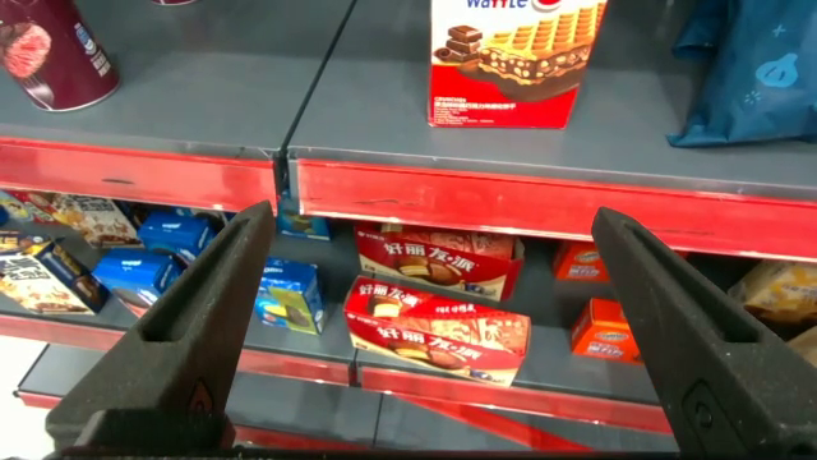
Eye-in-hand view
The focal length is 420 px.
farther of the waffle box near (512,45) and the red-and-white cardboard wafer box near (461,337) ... red-and-white cardboard wafer box
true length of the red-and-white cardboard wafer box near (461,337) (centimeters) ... 23.2
